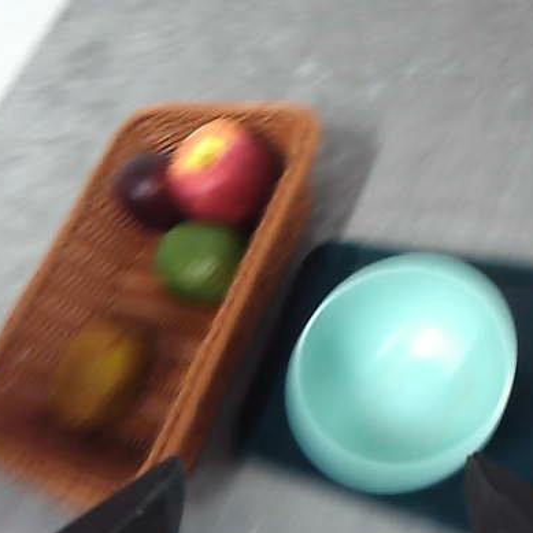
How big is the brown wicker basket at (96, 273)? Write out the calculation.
Physical size ≈ 29.7 cm
Edges: (49, 491), (243, 104)
Size in the image = √((243 - 49)² + (491 - 104)²) = 433 px
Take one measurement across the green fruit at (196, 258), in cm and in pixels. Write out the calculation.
Physical size ≈ 5.5 cm
Edges: (181, 296), (211, 223)
Size in the image = √((211 - 181)² + (296 - 223)²) = 79 px
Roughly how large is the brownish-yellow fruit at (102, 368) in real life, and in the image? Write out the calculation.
Physical size ≈ 8.1 cm
Edges: (72, 429), (125, 324)
Size in the image = √((125 - 72)² + (429 - 324)²) = 118 px
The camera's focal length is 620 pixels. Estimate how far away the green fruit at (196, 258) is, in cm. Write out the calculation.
Depth = focal length · physical size / size in the image = 620 · 5.5 / 79 = 43.2 cm
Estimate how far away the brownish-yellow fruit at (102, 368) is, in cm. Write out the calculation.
Depth = focal length · physical size / size in the image = 620 · 8.1 / 118 = 42.6 cm
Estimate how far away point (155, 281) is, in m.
0.496
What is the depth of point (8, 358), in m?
0.462
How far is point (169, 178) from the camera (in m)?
0.461
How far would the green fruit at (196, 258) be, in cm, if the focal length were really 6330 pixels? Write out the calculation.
Depth = focal length · physical size / size in the image = 6330 · 5.5 / 79 = 440.7 cm
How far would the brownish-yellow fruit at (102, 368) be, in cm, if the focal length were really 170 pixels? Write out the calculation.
Depth = focal length · physical size / size in the image = 170 · 8.1 / 118 = 11.7 cm
